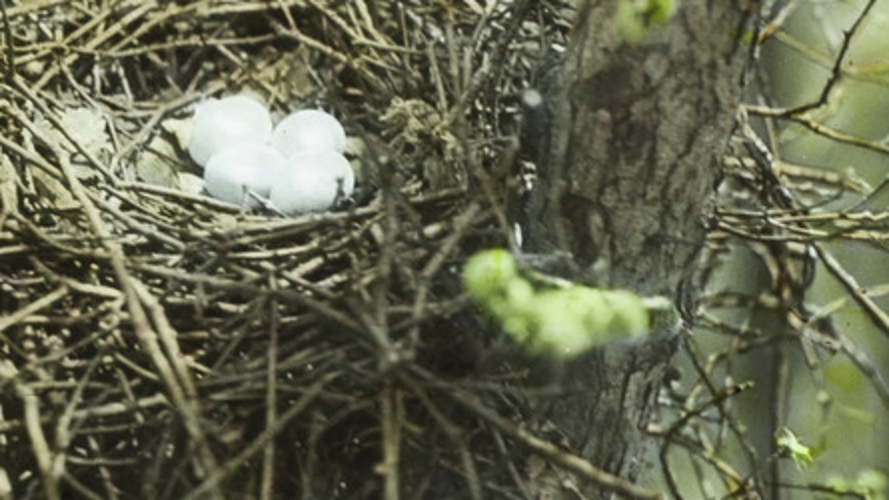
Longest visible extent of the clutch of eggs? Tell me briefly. Estimated 0.084 metres.
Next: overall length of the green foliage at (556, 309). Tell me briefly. Roughly 0.082 metres at its longest.
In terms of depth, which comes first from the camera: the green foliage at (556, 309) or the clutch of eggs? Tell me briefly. The green foliage, by the look of it.
